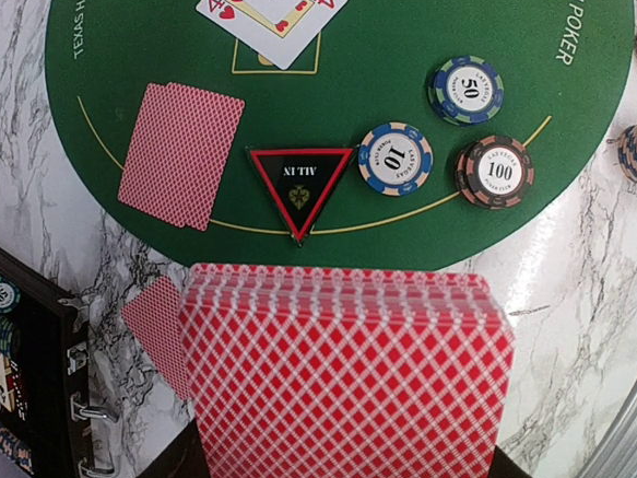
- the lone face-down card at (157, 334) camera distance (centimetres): 25.8
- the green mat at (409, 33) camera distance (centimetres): 19.2
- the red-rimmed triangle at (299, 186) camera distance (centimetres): 20.8
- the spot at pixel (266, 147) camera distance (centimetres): 21.9
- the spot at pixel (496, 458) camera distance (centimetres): 6.3
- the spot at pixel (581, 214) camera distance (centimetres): 18.9
